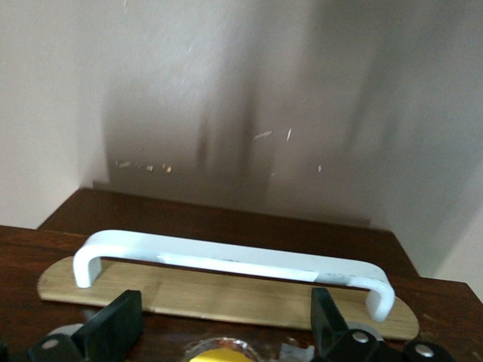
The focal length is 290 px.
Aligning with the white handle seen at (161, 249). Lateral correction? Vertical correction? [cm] left: 3.1 / up: 3.1
